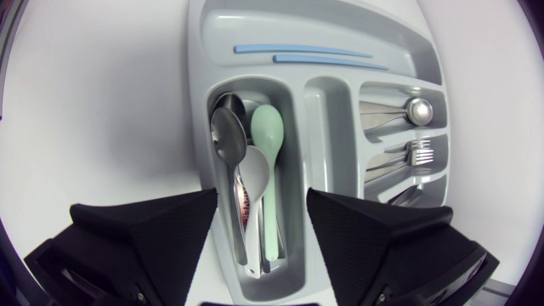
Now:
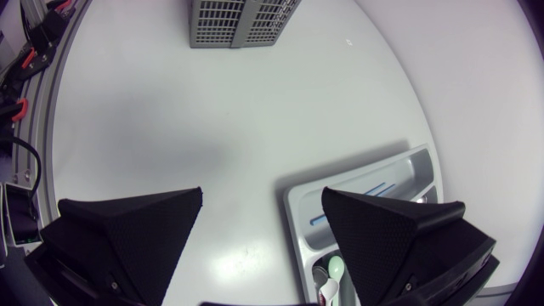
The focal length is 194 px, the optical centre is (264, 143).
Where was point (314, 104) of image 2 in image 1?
out of view
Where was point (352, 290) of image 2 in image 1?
[298, 191]
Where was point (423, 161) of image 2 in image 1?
[428, 62]
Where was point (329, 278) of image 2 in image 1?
[251, 145]
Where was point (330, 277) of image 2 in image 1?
[253, 144]
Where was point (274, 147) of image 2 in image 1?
out of view
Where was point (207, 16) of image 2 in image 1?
out of view
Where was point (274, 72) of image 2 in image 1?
out of view
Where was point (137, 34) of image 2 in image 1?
out of view
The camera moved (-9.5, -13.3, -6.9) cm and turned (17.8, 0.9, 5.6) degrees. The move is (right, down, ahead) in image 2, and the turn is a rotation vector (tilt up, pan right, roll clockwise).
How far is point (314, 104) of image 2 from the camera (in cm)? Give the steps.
In image 1: out of view, so can't triangulate
Estimated depth ≈ 29.8 cm
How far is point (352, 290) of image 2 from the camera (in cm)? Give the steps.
In image 1: (298, 191)
Lens distortion: too large to triangulate
Estimated depth ≈ 19.3 cm
